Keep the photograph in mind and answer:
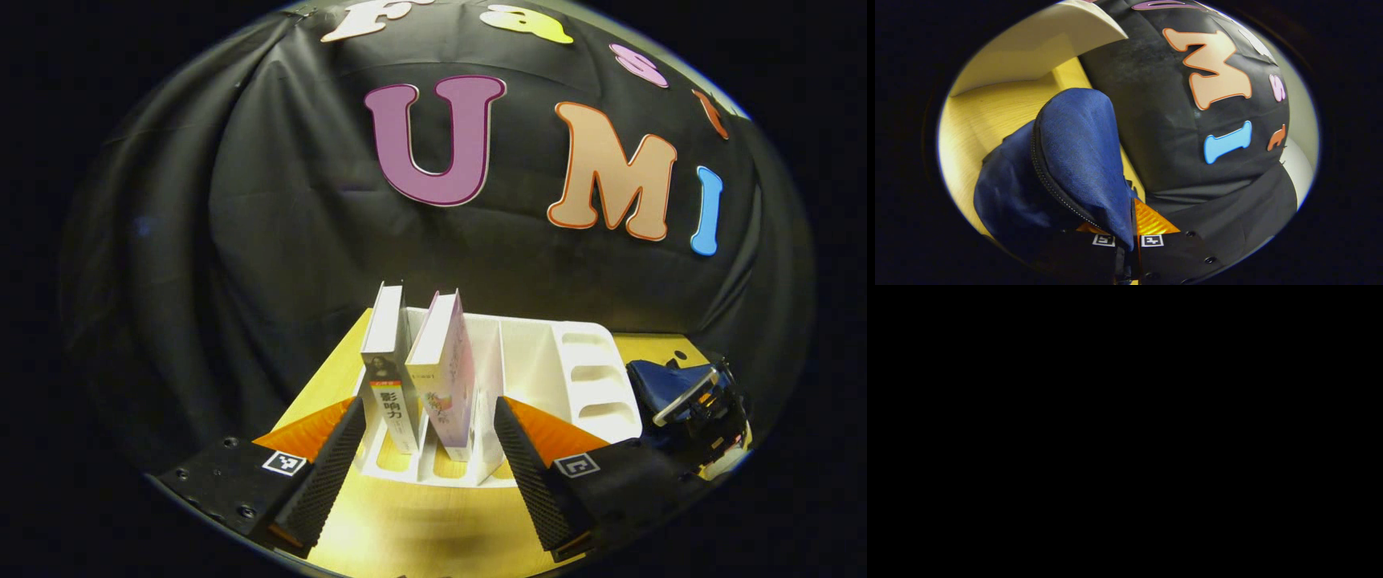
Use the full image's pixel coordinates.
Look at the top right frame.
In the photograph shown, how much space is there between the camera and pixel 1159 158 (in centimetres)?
49.9

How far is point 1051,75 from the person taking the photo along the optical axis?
0.657 feet

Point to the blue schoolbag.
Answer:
(1073,158)

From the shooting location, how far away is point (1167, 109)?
1.296ft

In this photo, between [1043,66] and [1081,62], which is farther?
[1081,62]

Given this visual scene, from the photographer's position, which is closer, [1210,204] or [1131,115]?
[1131,115]

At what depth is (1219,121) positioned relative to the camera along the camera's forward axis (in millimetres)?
385

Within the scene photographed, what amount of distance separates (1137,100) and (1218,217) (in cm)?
91.7

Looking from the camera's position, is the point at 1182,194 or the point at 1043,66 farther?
the point at 1182,194

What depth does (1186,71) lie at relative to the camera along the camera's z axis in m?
0.31

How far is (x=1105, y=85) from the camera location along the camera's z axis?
38.3 cm

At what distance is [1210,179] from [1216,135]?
0.923 ft

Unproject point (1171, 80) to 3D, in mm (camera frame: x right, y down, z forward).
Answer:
(137, -238, 338)

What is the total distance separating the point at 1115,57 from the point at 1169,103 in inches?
9.99

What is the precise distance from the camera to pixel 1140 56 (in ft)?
1.01

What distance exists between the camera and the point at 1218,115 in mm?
373

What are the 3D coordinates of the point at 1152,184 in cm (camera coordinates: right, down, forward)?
(11.6, 21.6, 58.3)

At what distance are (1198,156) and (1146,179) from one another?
0.26m
